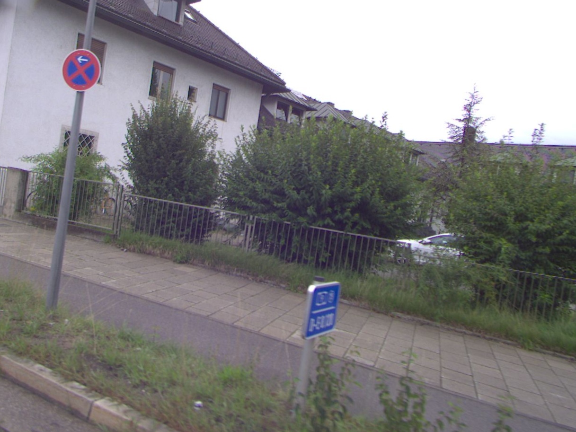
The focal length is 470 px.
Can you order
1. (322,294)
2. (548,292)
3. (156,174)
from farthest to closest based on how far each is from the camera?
(156,174) > (548,292) > (322,294)

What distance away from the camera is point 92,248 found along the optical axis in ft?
29.1

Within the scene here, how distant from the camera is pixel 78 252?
8.22 metres

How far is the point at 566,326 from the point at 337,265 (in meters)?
3.84

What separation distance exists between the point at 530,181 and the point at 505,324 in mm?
3059

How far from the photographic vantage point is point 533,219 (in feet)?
29.4

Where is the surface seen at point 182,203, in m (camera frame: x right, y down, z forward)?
(-2.16, -0.24, 9.41)

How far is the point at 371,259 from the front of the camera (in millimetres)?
9523

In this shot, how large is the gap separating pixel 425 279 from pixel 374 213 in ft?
6.14

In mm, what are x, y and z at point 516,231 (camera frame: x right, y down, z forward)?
(4083, 254, 8900)

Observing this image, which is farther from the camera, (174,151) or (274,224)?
(174,151)

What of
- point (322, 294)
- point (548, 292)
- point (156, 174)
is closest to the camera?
point (322, 294)

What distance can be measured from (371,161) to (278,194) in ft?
6.33

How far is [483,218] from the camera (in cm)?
947

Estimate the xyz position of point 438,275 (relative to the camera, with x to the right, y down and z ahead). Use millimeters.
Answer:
(2442, 927, 7950)

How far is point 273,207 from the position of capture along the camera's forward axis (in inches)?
369

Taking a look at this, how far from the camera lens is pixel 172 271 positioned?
8220mm

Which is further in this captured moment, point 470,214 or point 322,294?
point 470,214

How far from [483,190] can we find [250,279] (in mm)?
5051

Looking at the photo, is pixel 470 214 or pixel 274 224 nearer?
pixel 274 224

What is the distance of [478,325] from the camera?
7.83 m

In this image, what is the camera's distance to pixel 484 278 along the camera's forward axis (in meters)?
8.32

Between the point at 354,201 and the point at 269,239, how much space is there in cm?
175
